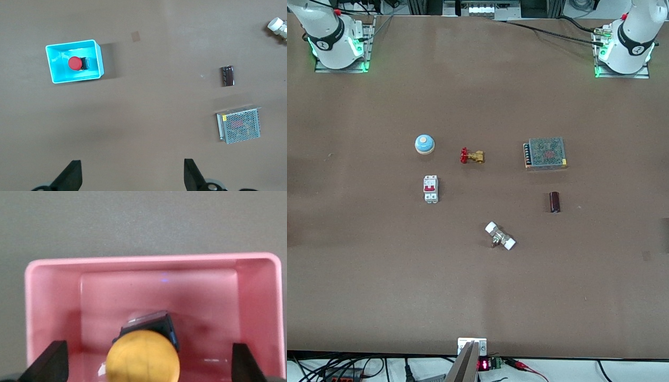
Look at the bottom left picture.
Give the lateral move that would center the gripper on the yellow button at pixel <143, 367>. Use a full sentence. The left/right gap between the gripper fingers and the yellow button at pixel <143, 367> measures 0.3 centimeters to the left.
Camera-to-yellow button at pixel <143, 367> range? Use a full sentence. The yellow button at pixel <143, 367> appears at a camera distance of 14.2 centimeters.
